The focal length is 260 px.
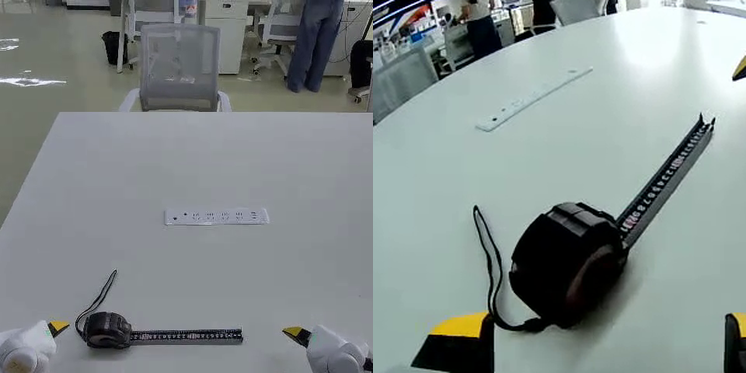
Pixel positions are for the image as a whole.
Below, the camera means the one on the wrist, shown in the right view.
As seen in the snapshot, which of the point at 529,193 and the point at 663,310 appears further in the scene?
the point at 529,193

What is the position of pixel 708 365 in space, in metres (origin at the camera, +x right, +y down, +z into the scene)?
(0.101, 0.133, 0.136)

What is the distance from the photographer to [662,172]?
27.3cm

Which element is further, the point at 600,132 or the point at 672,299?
the point at 600,132

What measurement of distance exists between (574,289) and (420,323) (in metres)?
0.184

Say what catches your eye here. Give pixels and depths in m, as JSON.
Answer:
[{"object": "blade", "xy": [667, 171], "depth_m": 0.271}, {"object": "black tape measure", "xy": [564, 263], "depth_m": 0.148}, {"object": "power strip", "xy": [532, 99], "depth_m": 0.508}, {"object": "white desk", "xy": [424, 181], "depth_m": 0.392}]

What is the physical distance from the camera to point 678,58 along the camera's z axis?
570 mm

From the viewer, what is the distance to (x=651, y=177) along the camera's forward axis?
0.286m

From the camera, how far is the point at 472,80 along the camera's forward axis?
2.428ft

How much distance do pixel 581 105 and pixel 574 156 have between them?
0.146 metres

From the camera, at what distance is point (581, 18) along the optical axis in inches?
55.53

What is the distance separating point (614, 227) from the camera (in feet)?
0.574

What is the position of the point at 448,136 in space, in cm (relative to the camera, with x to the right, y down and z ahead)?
(-22.2, -9.8, 48.1)

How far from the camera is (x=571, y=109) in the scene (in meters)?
0.443

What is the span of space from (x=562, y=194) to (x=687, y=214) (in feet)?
0.451

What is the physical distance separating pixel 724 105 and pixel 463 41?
319.0cm

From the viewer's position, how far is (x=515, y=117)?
1.520ft
